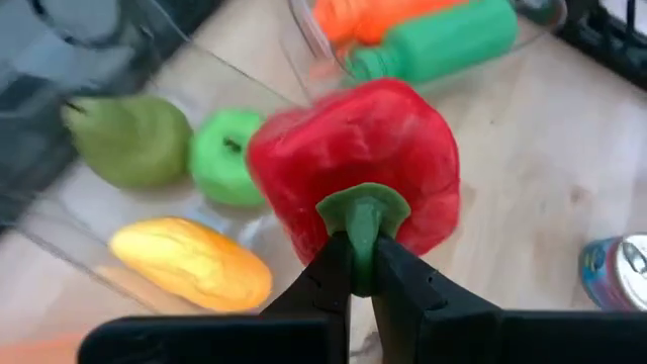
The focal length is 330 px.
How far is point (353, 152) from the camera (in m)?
0.10
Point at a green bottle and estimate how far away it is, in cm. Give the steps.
Position in the image: (448, 40)
Edge pixels: (351, 74), (516, 17)
Apparent size = √((516 − 351)² + (74 − 17)²) = 175 px
Real size ≈ 18.1 cm
Distance from the camera = focal length × real size / apparent size = 330 × 18.1 / 175 = 34.1 cm
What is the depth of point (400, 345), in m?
0.07
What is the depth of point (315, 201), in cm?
10.1
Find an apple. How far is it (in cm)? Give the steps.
Position in the image: (223, 181)
Edge pixels: (226, 109), (226, 203)
Apparent size = 203 − 109 = 94 px
Real size ≈ 7.2 cm
Distance from the camera = focal length × real size / apparent size = 330 × 7.2 / 94 = 25.3 cm
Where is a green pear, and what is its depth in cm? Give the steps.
Position in the image: (131, 130)
Edge pixels: (125, 98), (129, 187)
Apparent size = √((129 − 125)² + (187 − 98)²) = 89 px
Real size ≈ 6.6 cm
Distance from the camera = focal length × real size / apparent size = 330 × 6.6 / 89 = 24.5 cm
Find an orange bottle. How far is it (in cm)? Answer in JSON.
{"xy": [358, 20], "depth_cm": 32.2}
